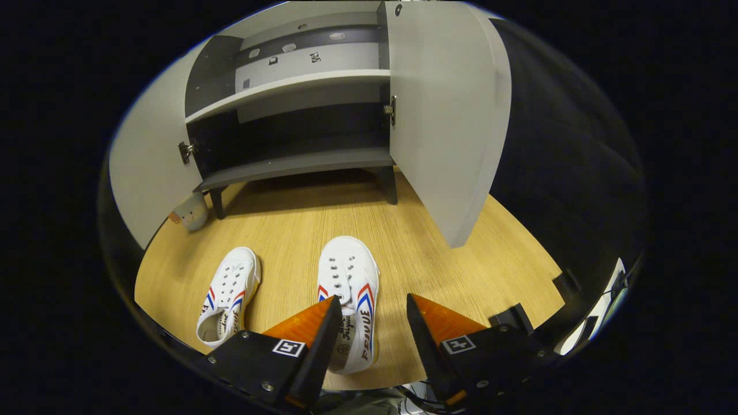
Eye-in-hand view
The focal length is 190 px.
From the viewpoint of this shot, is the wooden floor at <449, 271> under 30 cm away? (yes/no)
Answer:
Yes.
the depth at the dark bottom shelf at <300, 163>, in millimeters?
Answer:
339 mm.
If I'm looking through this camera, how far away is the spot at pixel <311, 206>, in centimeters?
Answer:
40.1 cm.
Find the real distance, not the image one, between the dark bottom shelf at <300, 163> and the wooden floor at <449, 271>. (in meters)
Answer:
0.348 m.
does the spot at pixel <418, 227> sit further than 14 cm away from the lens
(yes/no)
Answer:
Yes.
